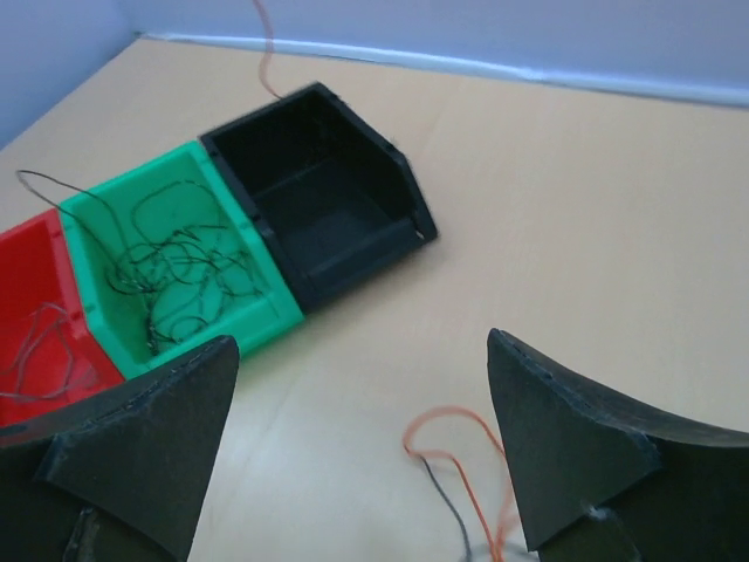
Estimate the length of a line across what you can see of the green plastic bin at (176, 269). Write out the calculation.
True span ≈ 12.0 cm
Opposite edges: (86, 315), (252, 224)
Span in pixels = sqrt((252 - 86)^2 + (315 - 224)^2) = 189 px
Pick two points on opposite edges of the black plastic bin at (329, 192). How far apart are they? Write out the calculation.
True span ≈ 11.8 cm
Opposite edges: (256, 224), (391, 144)
Span in pixels = sqrt((391 - 256)^2 + (224 - 144)^2) = 157 px
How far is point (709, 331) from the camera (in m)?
0.310
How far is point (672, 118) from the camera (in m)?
0.435
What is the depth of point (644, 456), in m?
0.062
